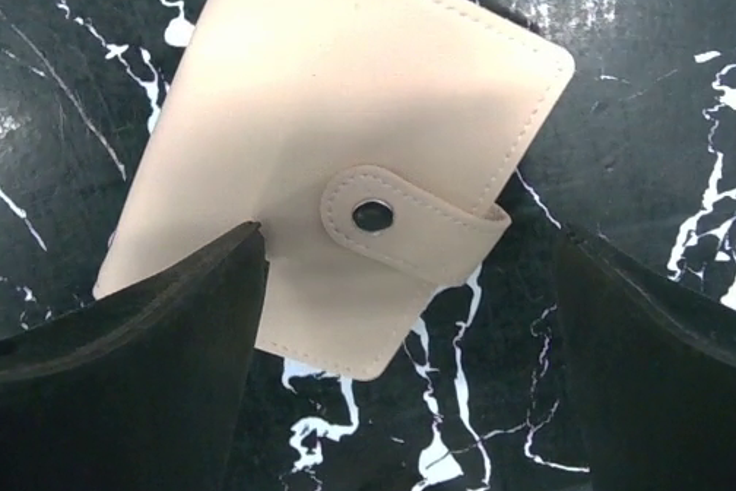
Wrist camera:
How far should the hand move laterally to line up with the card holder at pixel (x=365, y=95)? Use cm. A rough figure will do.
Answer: left: 1
